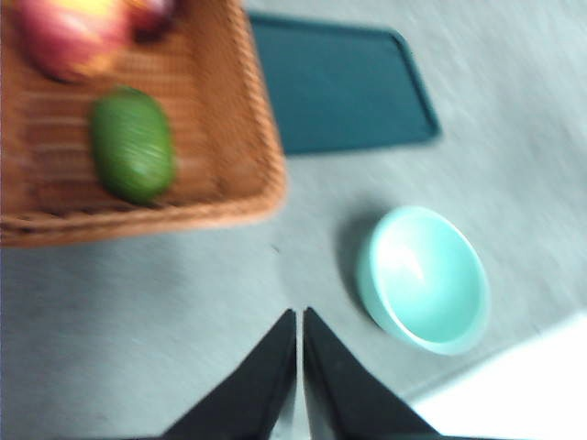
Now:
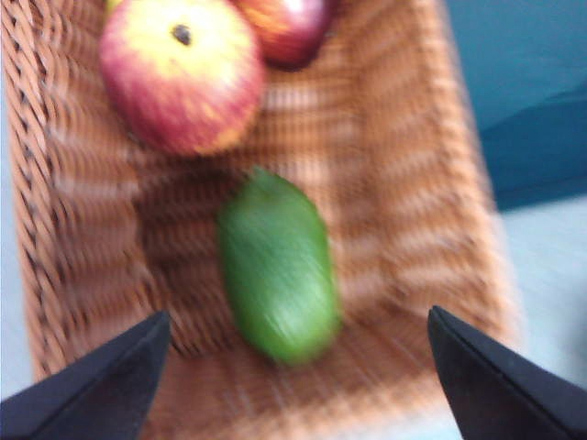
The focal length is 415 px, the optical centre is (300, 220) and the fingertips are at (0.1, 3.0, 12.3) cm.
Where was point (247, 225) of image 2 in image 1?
[113, 106]
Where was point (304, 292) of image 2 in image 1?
[149, 146]
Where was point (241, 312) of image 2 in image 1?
[102, 155]
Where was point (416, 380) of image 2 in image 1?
[225, 204]
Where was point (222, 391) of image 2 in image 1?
[87, 201]
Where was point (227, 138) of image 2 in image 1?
[100, 61]
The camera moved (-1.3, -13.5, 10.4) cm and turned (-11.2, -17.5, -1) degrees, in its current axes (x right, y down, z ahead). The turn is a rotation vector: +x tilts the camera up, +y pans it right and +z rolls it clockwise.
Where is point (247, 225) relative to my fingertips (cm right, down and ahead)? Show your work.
Match in image 1: (113, 106)
Lens distortion: small
Without the rotation = (113, 106) rotated by (11.2, 17.5, 1) degrees = (246, 24)
Parallax in y = 24 - 225 = -201 px
Pixels from centre = 24 - 220 = -196 px
Depth = (focal length * move down - pixels from centre * move ahead) / parallax = (415 * (-13.5) - (-196) * 10.4) / (-201) = (-5602.5 - (-2038.4)) / (-201) = -3564.1 / (-201) = 17.7 cm
Right of the camera = (x - centre x) * depth / focal length = (247 - 300) * 17.7 / 415 = -2.3 cm
Down from the camera = (y - centre y) * depth / focal length = (225 - 220) * 17.7 / 415 = 0.2 cm
Offset = (right, down, depth) - fingertips = (-2.3, 0.2, 17.7) - (0.1, 3.0, 12.3) = (-2.4, -2.8, 5.4) cm
Would the fingertips close on that exact spot? no
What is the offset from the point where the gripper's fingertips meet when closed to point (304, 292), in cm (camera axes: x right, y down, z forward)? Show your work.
Match in image 1: (149, 146)
Lens distortion: small
Without the rotation = (149, 146) rotated by (11.2, 17.5, 1) degrees = (280, 63)
Parallax in y = 63 - 292 = -229 px
Pixels from centre = 63 - 220 = -157 px
Depth = (focal length * move down - pixels from centre * move ahead) / parallax = (415 * (-13.5) - (-157) * 10.4) / (-229) = (-5602.5 - (-1632.8)) / (-229) = -3969.7 / (-229) = 17.3 cm
Right of the camera = (x - centre x) * depth / focal length = (304 - 300) * 17.3 / 415 = 0.2 cm
Down from the camera = (y - centre y) * depth / focal length = (292 - 220) * 17.3 / 415 = 3.0 cm
Offset = (right, down, depth) - fingertips = (0.2, 3.0, 17.3) - (0.1, 3.0, 12.3) = (0.1, 0.0, 5.0) cm
Would the fingertips close on that exact spot? no
